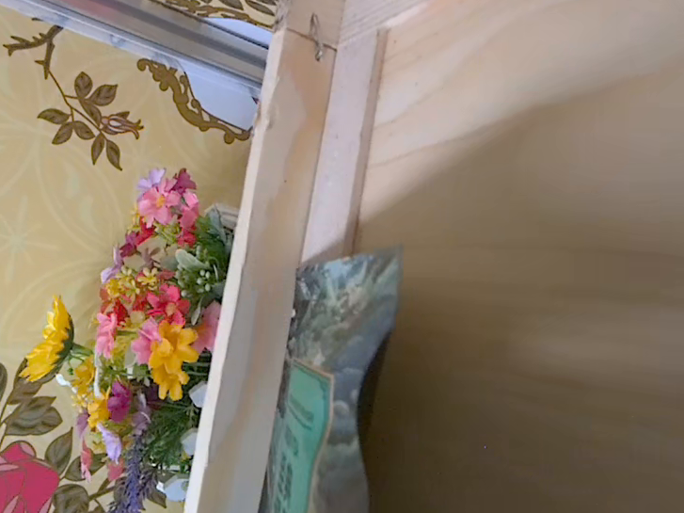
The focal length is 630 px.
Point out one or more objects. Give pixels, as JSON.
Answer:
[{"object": "black tea bag", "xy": [326, 424]}]

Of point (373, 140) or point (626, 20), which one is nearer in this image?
point (626, 20)

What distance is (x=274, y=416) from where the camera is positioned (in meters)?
0.16

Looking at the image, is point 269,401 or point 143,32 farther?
point 143,32

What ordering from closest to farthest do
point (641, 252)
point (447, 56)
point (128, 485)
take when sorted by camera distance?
point (641, 252)
point (447, 56)
point (128, 485)

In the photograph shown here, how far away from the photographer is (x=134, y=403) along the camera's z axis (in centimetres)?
44.9

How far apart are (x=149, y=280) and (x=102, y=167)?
0.20m

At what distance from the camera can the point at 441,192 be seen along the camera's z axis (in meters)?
0.13

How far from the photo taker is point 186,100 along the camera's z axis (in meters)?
0.61

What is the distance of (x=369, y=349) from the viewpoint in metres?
0.10

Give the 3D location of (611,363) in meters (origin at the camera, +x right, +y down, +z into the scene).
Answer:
(0.036, 0.013, 0.090)

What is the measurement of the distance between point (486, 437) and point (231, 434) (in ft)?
0.24

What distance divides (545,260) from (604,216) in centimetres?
1.1

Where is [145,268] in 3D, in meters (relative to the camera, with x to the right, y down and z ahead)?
(-0.133, 0.007, 0.416)

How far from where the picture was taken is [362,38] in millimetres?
159

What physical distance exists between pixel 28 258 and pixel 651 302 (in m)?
0.55

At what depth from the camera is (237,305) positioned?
0.526 ft

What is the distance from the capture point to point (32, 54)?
21.08 inches
